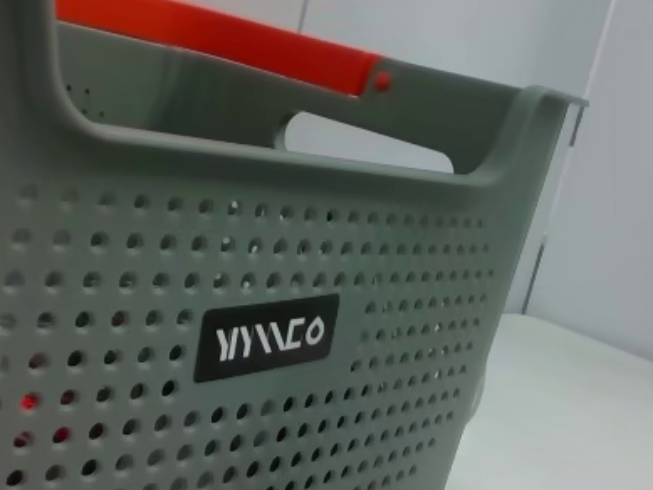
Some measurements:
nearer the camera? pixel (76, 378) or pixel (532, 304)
pixel (76, 378)
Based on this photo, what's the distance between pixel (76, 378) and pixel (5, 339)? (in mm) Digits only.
24
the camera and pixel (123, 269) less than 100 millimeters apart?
No.
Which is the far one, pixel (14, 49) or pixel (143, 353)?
pixel (143, 353)
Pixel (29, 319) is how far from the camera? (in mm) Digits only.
241
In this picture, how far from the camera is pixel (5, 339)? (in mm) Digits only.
238
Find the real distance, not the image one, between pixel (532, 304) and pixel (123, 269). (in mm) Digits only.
747
